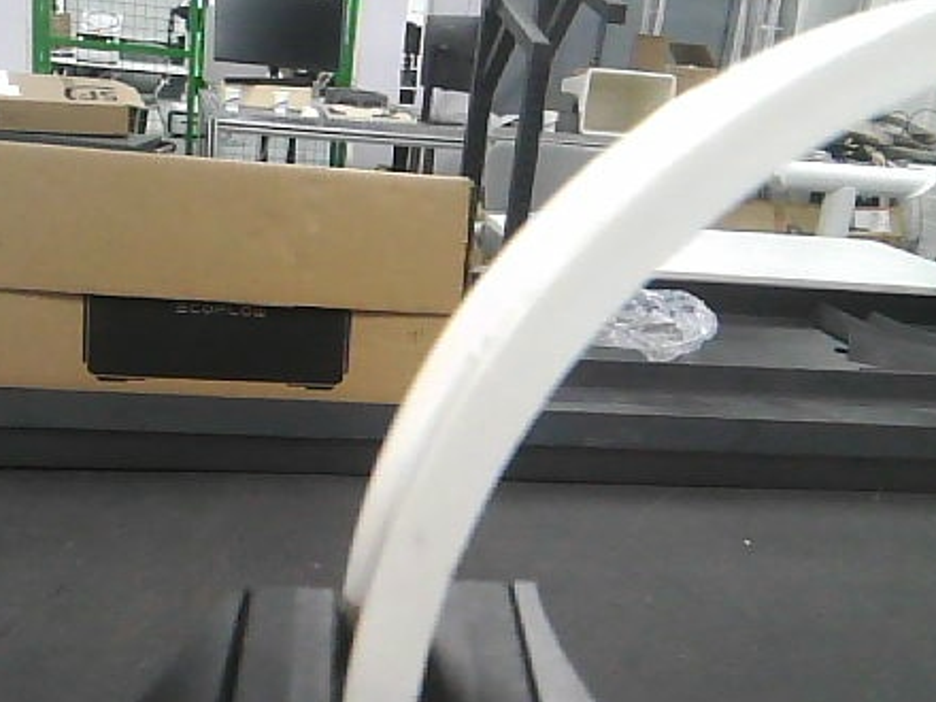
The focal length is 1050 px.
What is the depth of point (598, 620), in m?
0.798
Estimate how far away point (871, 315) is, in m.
2.001
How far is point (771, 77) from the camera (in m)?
0.082
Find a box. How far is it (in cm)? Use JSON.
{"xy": [115, 273], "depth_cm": 92.2}
